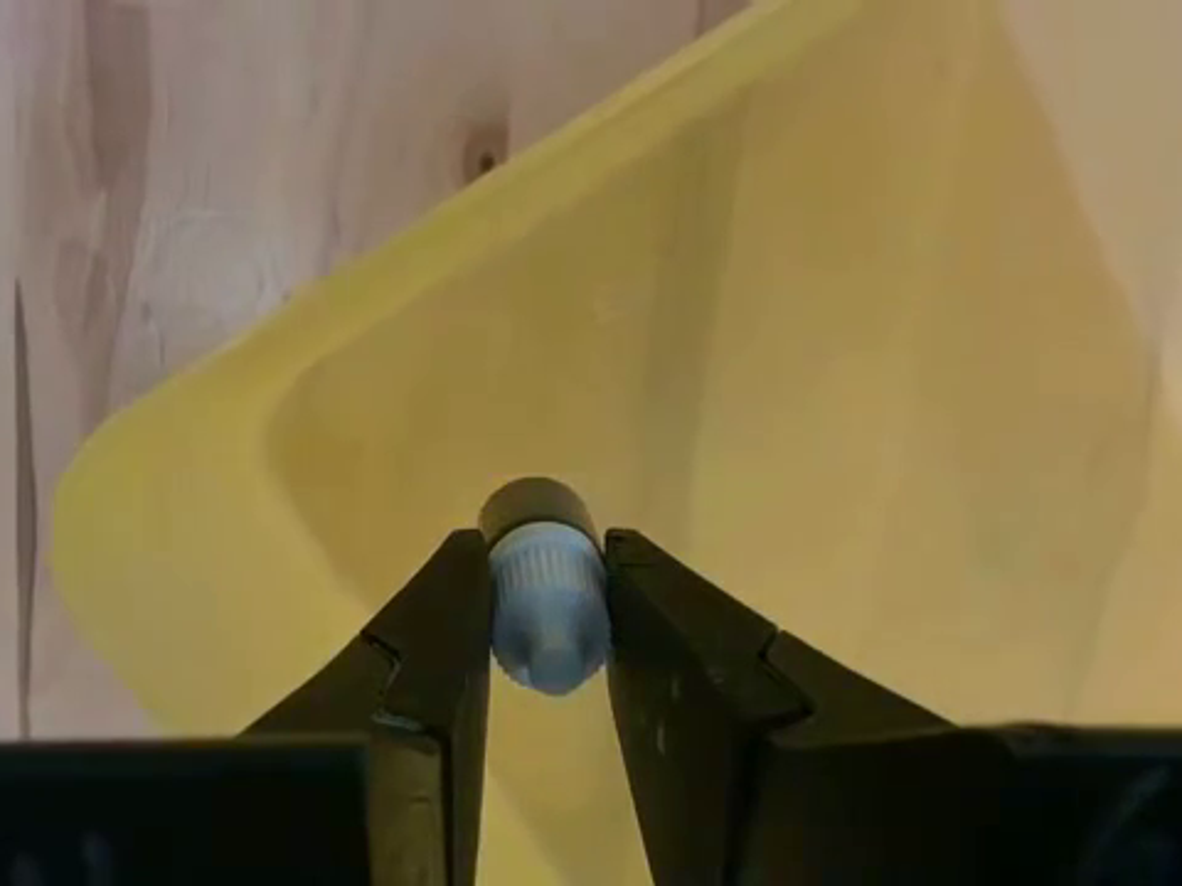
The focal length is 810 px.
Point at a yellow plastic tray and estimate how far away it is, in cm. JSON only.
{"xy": [759, 316], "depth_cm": 16.0}
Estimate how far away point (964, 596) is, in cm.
17.6
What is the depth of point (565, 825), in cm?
17.8
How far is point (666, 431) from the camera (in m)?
0.163
